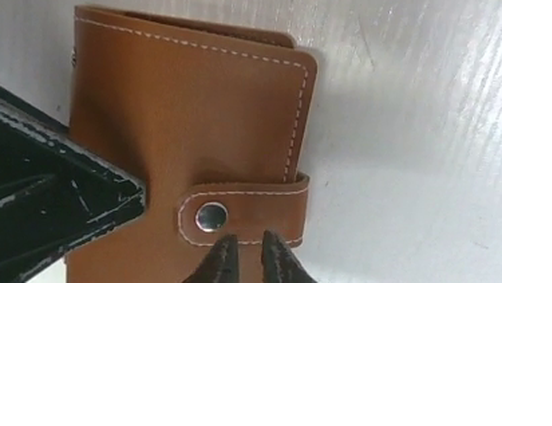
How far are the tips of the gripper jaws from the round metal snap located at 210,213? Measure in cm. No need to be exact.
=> 2 cm
